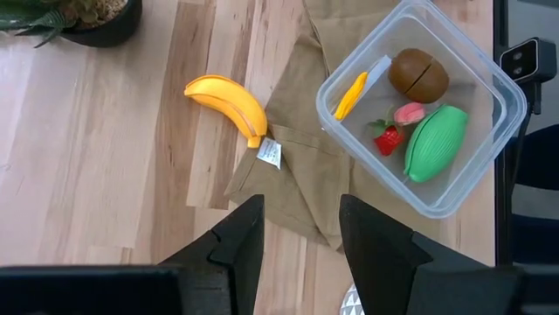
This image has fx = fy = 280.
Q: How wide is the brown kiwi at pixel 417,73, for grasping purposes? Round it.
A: 7 cm
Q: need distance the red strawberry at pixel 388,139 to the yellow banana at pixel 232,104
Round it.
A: 17 cm
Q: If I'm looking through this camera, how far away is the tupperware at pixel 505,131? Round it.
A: 28 cm
